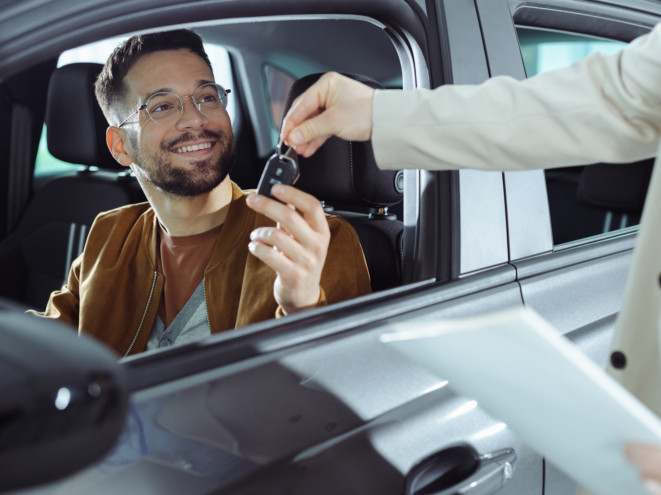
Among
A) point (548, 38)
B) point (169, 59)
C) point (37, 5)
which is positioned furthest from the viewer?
point (548, 38)

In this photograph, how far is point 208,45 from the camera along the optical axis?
3.63 metres

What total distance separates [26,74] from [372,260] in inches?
73.5

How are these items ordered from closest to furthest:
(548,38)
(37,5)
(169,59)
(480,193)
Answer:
(37,5), (480,193), (169,59), (548,38)

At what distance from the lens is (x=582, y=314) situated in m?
1.50

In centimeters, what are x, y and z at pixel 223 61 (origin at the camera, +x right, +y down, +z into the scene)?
(-56, -98, 370)

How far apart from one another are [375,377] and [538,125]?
478 millimetres

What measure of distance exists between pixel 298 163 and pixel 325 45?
2.33 meters

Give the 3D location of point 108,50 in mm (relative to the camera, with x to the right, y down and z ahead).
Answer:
(-1001, -890, 3162)

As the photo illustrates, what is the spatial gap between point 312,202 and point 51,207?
76.8 inches

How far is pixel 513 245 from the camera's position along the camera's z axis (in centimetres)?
144

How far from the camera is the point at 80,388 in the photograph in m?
0.63

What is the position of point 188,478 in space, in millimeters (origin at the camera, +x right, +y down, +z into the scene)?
(-184, 300, 918)

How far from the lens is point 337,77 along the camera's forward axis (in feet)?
4.06

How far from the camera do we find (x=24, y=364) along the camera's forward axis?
63cm

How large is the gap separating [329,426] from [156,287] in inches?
34.4

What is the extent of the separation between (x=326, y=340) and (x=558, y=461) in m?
0.40

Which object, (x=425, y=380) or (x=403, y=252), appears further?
(x=403, y=252)

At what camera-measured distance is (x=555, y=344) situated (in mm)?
627

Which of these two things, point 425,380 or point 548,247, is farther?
point 548,247

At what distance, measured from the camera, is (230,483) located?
0.95 meters

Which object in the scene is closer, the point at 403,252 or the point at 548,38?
the point at 403,252

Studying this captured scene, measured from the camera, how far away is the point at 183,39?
1959 millimetres
